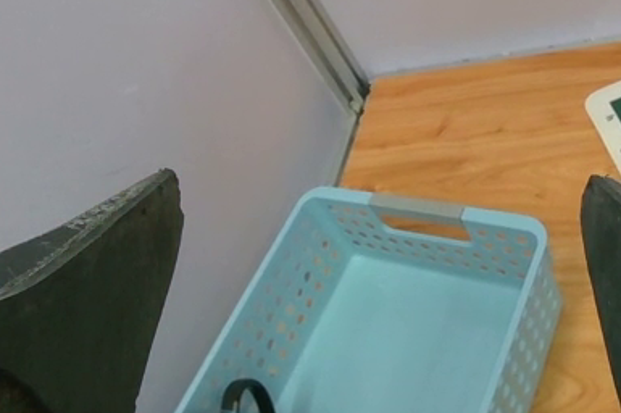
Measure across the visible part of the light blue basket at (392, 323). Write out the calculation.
True size ≈ 21.6 cm
Opposite edges: (238, 308), (537, 379)
Size in the image = sqrt((537 - 238)^2 + (379 - 308)^2) = 307 px
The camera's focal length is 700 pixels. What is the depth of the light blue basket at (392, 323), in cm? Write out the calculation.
Distance from the camera = focal length * true size / size in the image = 700 * 21.6 / 307 = 49.3 cm
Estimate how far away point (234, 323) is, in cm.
49.6
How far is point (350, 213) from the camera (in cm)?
54.4
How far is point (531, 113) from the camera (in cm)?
63.3
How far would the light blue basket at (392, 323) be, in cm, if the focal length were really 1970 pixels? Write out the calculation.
Distance from the camera = focal length * true size / size in the image = 1970 * 21.6 / 307 = 138.6 cm
